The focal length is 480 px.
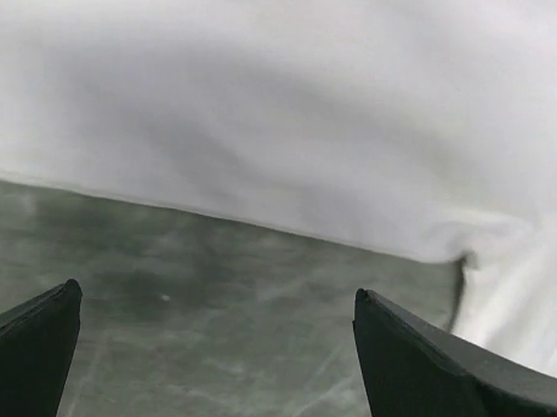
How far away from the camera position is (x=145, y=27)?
0.469 feet

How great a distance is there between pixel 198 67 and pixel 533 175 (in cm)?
15.1

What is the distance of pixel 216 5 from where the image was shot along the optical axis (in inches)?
5.79

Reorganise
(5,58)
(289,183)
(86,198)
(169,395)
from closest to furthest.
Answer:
(5,58)
(86,198)
(289,183)
(169,395)

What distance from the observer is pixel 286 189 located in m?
0.180

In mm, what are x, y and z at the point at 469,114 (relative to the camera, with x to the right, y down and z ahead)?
(73, -36, 192)

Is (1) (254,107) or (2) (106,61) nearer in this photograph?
(2) (106,61)

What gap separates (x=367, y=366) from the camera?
0.134 m

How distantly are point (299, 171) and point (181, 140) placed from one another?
1.78 inches

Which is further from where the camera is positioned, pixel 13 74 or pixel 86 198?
pixel 86 198

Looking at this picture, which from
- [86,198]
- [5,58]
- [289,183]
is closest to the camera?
[5,58]

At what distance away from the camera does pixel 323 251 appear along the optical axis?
19.6 cm

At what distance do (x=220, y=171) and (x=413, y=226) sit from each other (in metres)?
0.088

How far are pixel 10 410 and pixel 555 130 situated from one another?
21.9cm

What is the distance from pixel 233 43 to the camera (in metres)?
0.153

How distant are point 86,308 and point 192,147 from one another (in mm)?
74

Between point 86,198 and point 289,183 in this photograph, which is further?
point 289,183

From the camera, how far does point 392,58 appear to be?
172 mm

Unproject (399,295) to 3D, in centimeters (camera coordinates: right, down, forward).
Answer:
(5.4, 4.0, 21.8)

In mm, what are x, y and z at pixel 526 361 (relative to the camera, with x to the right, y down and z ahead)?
(135, 84, 266)

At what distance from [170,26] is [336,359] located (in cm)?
16.0

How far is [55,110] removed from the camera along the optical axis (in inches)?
5.64

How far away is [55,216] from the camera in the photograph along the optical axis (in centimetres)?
15.6
